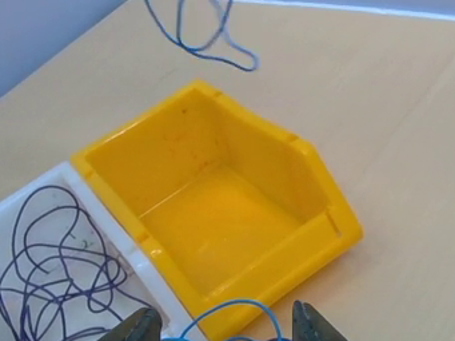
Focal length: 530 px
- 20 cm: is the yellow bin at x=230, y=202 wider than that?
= No
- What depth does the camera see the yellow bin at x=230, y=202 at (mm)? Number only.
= 426
